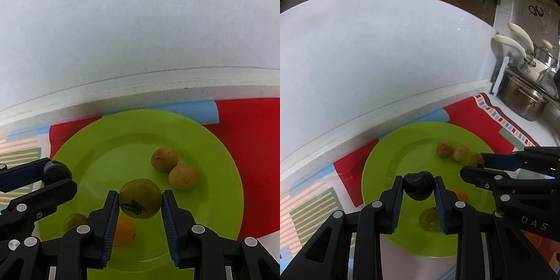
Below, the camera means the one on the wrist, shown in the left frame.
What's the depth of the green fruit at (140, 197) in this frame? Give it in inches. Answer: 4.1 in
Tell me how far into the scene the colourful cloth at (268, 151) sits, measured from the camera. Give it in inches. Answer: 7.2 in
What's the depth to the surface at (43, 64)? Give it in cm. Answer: 19.0 cm
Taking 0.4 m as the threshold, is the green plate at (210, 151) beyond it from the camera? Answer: no
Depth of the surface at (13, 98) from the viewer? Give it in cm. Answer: 22.6 cm
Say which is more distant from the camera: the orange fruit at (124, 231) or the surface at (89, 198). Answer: the surface at (89, 198)
